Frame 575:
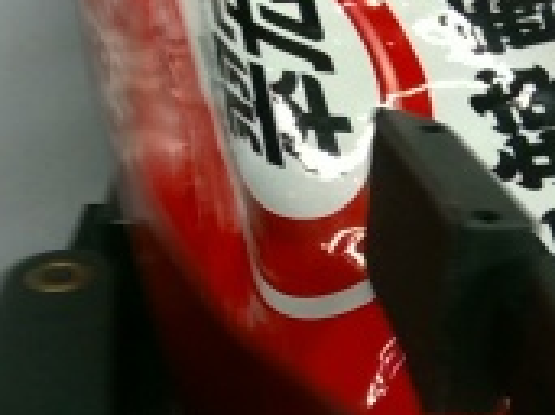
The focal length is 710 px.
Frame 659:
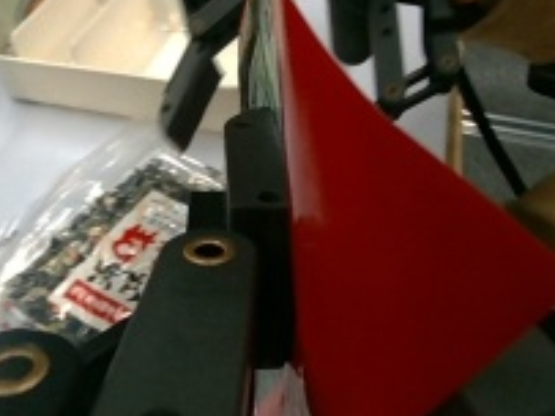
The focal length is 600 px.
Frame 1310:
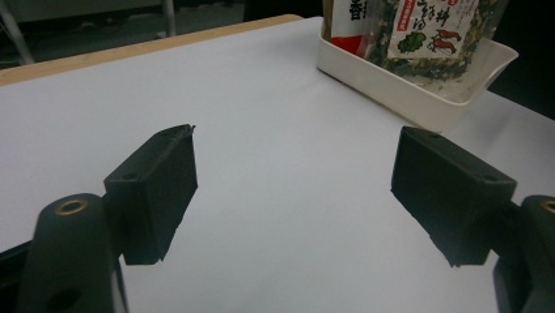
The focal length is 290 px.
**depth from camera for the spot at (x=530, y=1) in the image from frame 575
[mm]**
Depth: 143 millimeters.

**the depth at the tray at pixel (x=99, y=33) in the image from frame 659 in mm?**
Approximately 441 millimeters.

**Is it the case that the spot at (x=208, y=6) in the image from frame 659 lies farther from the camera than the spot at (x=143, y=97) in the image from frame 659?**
nope

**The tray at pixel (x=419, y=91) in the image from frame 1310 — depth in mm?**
Maybe 345 millimeters.

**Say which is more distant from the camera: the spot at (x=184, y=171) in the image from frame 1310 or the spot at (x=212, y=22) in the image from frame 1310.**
Farther: the spot at (x=212, y=22) in the image from frame 1310

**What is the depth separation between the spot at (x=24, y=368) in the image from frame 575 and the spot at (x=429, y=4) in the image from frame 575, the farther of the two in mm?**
Roughly 79 millimeters farther from the camera.

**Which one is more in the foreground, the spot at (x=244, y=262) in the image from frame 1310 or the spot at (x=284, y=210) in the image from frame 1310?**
The spot at (x=244, y=262) in the image from frame 1310 is closer.

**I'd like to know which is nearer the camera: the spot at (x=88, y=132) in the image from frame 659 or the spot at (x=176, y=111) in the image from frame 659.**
Closer: the spot at (x=176, y=111) in the image from frame 659

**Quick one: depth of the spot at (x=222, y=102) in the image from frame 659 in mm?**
About 411 millimeters.

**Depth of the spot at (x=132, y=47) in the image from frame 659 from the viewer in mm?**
Depth: 495 millimeters.

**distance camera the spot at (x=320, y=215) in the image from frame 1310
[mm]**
About 248 millimeters.

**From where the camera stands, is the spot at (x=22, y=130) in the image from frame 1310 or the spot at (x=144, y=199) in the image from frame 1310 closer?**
Looks like the spot at (x=144, y=199) in the image from frame 1310.

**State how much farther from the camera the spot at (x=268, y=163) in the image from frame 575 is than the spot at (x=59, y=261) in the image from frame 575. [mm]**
Roughly 29 millimeters.

